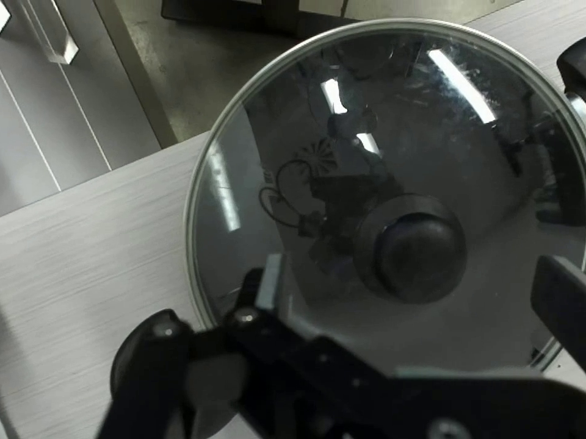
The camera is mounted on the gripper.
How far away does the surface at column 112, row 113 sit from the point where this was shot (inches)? 37.4 inches
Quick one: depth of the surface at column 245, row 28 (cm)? 118.1 centimeters
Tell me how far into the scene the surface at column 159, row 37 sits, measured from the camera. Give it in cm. 123.8 centimeters
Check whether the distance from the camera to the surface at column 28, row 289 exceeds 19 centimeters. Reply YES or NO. YES
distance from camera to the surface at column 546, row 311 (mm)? 144 millimeters
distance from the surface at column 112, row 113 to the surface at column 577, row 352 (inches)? 38.3 inches
